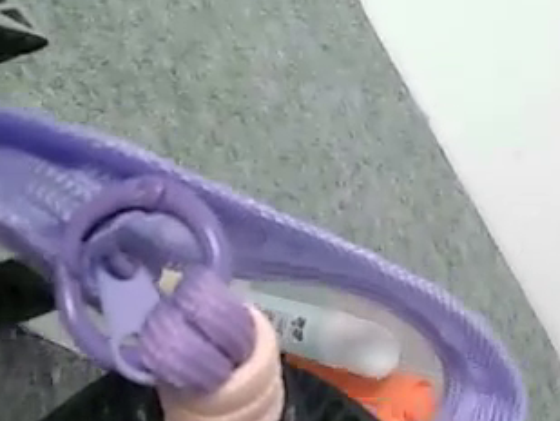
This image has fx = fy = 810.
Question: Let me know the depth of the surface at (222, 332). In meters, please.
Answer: around 0.095 meters

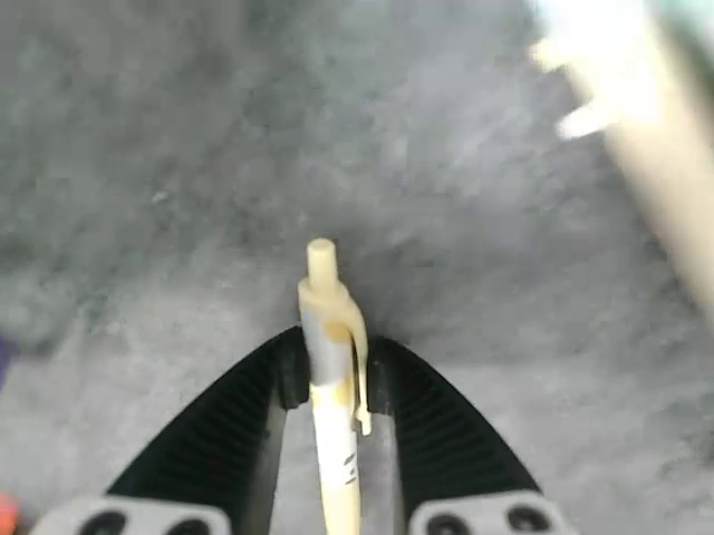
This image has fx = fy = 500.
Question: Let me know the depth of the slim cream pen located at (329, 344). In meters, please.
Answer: around 0.111 meters

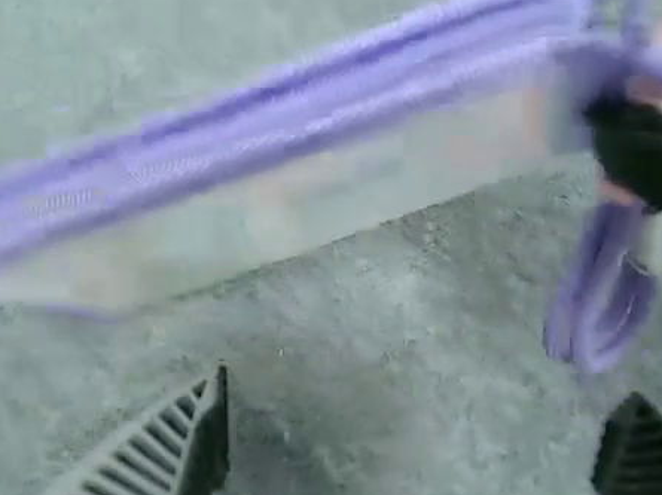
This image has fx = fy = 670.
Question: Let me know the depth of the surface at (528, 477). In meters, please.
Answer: around 0.304 meters

